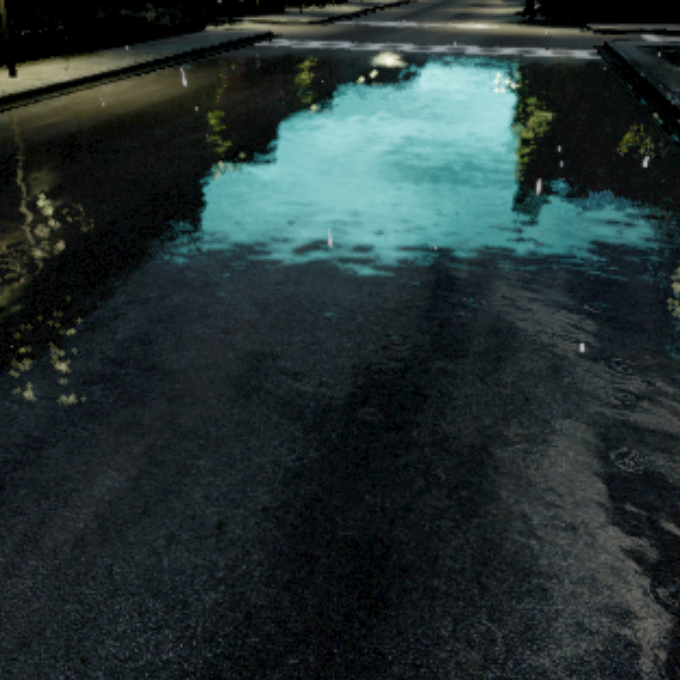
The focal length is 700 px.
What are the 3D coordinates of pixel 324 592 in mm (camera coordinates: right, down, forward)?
(-121, 1354, 4064)

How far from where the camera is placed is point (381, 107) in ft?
56.4

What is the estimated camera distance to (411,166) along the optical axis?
12231 mm

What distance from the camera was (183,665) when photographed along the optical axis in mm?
3565

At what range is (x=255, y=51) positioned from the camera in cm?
2821

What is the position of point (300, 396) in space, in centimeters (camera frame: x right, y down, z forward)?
(-35, 42, 570)

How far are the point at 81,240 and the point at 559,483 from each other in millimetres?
6085

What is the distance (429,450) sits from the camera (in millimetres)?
5253

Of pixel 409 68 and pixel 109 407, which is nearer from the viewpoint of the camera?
pixel 109 407

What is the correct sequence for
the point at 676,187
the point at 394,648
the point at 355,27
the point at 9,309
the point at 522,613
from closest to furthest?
the point at 394,648, the point at 522,613, the point at 9,309, the point at 676,187, the point at 355,27

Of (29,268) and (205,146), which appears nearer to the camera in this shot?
(29,268)

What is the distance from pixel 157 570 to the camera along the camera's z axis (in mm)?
4039

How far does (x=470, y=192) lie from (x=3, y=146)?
867 centimetres

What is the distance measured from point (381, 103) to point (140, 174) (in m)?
8.70

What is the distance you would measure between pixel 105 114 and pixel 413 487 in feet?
44.8

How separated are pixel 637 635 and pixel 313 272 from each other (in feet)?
15.6

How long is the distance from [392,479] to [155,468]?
1.60 meters

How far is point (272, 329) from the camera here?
21.8ft

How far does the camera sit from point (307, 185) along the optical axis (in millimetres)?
10887

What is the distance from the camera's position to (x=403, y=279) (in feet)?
25.9

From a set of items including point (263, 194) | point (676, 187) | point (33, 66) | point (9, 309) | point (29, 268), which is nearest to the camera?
point (9, 309)

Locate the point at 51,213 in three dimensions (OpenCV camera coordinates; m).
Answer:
(-4.05, -1.77, 9.09)

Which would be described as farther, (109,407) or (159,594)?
(109,407)
